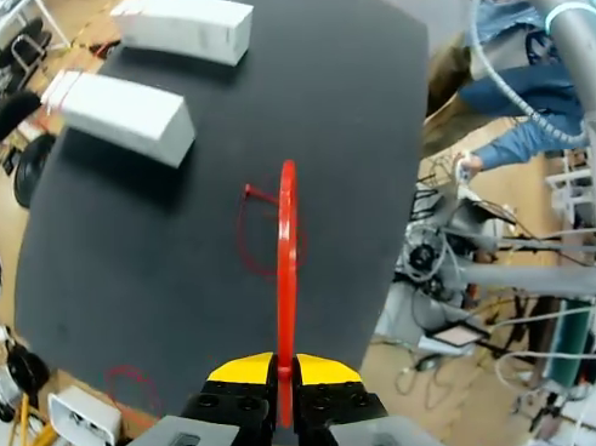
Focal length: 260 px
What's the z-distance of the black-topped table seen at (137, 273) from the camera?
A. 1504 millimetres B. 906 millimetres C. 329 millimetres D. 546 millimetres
C
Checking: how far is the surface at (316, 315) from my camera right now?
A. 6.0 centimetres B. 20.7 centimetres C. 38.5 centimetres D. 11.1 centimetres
C
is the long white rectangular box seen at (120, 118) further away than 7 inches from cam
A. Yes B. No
A
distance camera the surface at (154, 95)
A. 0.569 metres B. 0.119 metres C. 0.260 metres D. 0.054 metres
C
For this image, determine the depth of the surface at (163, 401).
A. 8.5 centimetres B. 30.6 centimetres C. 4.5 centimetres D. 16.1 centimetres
B
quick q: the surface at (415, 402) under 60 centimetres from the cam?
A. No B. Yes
A
